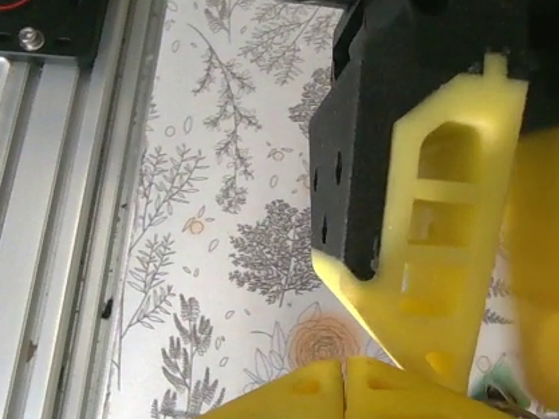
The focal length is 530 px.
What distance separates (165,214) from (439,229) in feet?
0.795

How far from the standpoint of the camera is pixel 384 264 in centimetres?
8.3

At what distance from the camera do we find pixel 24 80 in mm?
332

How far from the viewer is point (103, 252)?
0.306m

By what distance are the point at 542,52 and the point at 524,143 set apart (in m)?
0.020

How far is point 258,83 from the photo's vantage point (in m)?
0.333

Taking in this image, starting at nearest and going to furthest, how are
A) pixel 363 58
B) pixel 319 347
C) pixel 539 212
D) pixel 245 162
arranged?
pixel 363 58 → pixel 539 212 → pixel 319 347 → pixel 245 162

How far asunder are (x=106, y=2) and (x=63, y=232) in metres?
0.150

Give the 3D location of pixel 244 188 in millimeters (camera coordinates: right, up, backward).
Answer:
(-20, 13, -314)

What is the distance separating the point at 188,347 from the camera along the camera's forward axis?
0.953 feet

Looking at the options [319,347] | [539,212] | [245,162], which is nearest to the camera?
[539,212]

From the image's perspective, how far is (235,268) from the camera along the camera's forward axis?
30.2cm

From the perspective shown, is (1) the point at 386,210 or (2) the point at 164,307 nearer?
(1) the point at 386,210

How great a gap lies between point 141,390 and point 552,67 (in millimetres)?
256

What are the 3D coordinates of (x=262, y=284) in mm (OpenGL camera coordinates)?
(-9, -42, -299)

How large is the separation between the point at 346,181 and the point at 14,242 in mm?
275

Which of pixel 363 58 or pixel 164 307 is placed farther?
pixel 164 307

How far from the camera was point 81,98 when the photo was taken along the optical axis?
0.331 meters

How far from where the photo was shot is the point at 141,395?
0.284 m

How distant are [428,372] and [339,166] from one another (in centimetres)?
3.9

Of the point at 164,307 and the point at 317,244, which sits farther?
the point at 164,307

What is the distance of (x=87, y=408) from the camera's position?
286 mm

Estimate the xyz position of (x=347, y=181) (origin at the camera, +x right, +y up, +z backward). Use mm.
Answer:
(11, 4, -80)
